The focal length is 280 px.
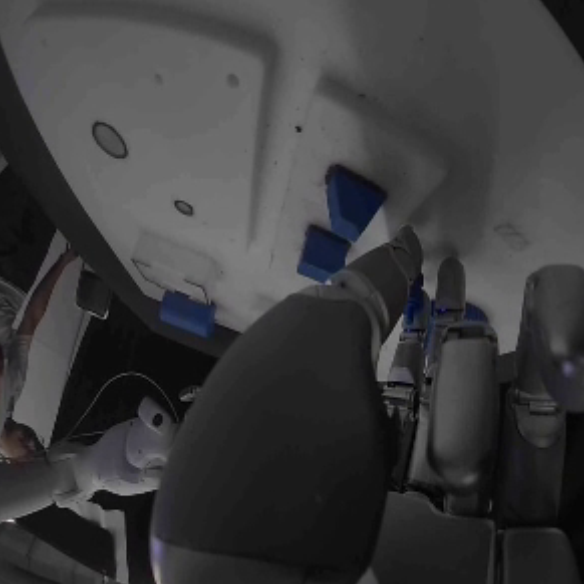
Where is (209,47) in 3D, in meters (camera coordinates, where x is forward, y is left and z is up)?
(0.075, 0.029, 0.062)

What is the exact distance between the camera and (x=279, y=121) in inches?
4.07

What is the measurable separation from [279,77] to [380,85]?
0.112 feet

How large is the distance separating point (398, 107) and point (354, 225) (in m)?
0.037

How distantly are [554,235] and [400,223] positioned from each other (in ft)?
0.250

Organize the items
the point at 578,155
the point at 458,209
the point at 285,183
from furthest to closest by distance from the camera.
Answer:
the point at 285,183 > the point at 458,209 > the point at 578,155

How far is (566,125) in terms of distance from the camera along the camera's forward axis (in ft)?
0.176

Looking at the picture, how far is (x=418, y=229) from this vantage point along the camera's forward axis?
0.125 m

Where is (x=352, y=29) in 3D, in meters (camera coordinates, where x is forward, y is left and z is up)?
(0.067, -0.014, 0.063)

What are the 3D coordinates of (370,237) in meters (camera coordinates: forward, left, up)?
(0.130, -0.037, 0.022)

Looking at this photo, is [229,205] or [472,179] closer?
[472,179]

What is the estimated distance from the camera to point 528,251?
0.102 metres

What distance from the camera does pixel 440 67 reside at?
65mm

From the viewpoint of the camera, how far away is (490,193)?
91 mm

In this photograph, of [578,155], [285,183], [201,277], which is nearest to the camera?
[578,155]

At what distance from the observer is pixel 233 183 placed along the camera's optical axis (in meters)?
0.129

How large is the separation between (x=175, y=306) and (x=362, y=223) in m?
0.268

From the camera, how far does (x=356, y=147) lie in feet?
0.299

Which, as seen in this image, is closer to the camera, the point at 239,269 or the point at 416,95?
the point at 416,95

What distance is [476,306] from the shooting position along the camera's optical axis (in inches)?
6.19

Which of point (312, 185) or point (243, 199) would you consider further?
point (243, 199)

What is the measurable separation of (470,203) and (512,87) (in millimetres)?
48
